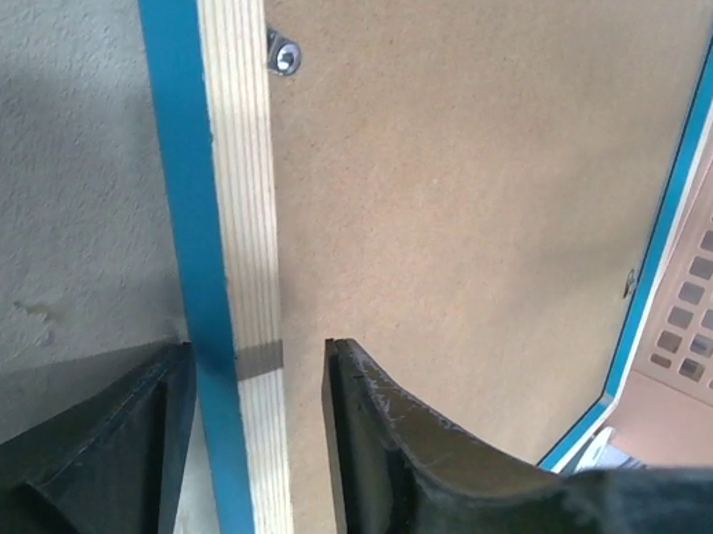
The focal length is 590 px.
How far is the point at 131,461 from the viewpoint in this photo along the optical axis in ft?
0.277

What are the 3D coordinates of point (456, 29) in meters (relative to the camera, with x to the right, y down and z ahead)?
(0.029, -0.069, 0.174)

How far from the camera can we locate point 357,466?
94 millimetres

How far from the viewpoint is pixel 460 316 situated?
24.4cm

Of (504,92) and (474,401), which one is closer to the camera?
(504,92)

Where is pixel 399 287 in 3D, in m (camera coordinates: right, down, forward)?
(0.014, 0.007, 0.203)

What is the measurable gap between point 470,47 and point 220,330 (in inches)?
4.50

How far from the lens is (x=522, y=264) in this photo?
0.270 meters

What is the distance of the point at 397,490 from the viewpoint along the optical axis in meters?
0.064

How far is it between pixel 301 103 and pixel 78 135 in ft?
0.176

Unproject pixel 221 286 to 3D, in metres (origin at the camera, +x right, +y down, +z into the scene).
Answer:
(-0.031, 0.004, 0.133)

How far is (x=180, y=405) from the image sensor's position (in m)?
0.124

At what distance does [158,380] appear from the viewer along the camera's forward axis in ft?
0.348

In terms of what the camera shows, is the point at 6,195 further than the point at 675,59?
No

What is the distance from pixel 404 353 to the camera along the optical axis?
223 mm

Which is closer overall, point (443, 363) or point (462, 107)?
point (462, 107)

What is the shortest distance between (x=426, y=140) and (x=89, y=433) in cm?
13.4

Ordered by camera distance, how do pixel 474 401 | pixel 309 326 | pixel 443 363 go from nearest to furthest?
pixel 309 326
pixel 443 363
pixel 474 401

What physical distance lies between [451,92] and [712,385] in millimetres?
398

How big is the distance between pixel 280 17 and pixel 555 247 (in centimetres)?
20.2

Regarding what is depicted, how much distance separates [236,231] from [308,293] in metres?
0.045

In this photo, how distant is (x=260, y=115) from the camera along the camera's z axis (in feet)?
0.403

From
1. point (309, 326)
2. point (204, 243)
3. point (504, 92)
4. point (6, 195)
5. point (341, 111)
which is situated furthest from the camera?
point (504, 92)
